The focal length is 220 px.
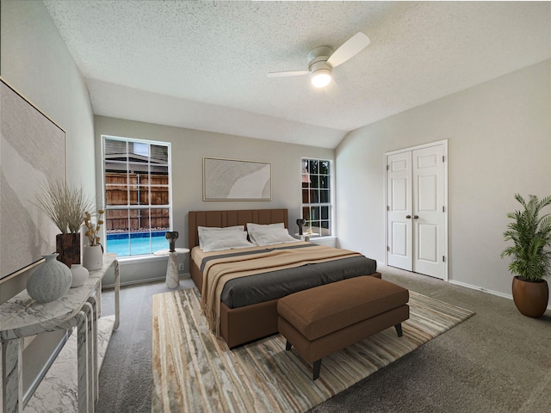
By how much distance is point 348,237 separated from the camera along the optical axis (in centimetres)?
529

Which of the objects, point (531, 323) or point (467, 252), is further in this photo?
point (467, 252)

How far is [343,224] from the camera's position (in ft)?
17.7

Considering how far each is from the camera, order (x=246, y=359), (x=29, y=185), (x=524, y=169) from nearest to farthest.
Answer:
1. (x=29, y=185)
2. (x=246, y=359)
3. (x=524, y=169)

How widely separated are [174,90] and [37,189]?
2.29 meters

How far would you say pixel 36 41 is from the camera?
1586 mm

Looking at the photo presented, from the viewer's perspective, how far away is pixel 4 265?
1.18 m

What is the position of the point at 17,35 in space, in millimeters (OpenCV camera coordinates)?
(-1569, -1040, 1355)

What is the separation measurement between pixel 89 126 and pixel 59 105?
1229 millimetres

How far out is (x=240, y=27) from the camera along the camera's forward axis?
2.02 m

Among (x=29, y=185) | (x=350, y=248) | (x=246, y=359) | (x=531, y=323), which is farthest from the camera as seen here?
(x=350, y=248)

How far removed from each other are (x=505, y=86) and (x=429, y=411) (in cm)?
382

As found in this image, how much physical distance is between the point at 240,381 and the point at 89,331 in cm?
104

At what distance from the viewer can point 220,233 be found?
12.3 ft

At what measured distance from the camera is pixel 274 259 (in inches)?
110

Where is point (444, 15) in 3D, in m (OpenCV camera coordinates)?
(1.47, -1.66, 1.94)

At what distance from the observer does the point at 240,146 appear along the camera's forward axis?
4.45 m

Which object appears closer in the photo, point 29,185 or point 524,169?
point 29,185

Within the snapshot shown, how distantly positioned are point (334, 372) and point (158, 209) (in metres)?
3.56

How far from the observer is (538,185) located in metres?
2.69

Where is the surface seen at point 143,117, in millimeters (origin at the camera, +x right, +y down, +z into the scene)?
(-2132, -1438, 3594)

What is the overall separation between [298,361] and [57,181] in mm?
2440

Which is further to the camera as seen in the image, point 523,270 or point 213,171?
point 213,171
